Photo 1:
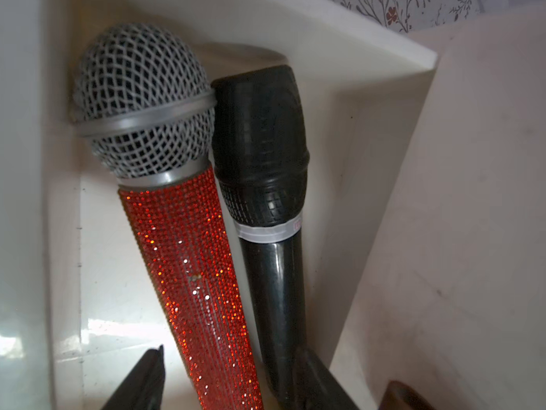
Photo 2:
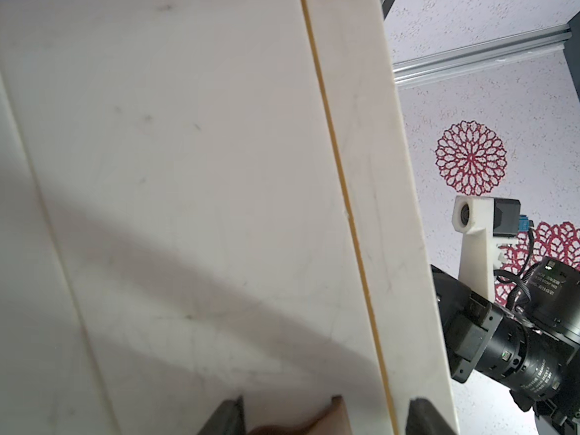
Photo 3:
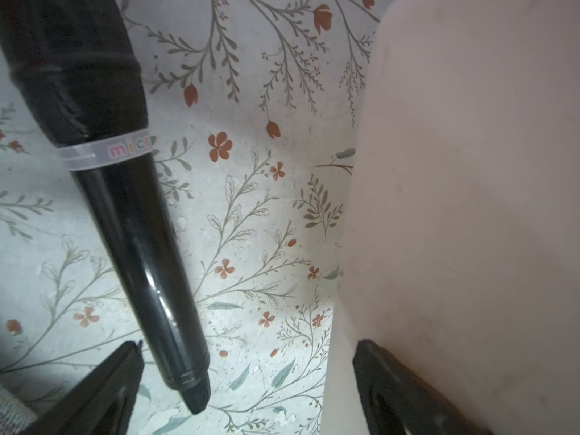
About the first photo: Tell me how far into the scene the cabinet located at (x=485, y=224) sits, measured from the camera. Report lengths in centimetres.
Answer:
8.6 cm
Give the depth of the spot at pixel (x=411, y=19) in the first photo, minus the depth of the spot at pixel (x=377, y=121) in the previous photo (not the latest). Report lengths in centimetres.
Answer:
21.5 cm
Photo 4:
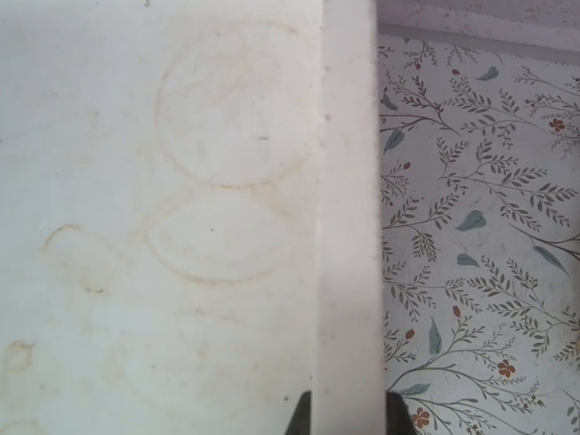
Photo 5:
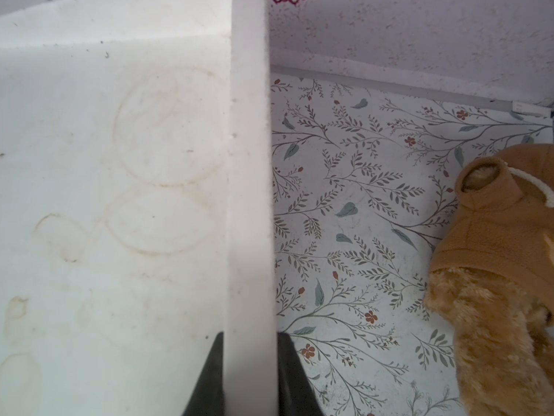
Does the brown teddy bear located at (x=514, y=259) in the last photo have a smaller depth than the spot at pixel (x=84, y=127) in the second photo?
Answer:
no
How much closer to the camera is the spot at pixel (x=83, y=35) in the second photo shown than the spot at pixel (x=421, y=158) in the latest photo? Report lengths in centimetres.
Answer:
30.1 cm
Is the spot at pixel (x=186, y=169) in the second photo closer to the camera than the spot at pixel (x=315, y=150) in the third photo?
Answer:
yes
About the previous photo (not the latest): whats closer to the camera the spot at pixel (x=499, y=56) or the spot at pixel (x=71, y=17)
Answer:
the spot at pixel (x=71, y=17)
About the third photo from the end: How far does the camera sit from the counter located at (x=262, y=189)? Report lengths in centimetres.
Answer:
16.9 cm
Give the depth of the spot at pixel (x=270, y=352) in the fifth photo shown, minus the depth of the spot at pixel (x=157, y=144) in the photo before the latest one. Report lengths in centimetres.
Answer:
-6.0 cm
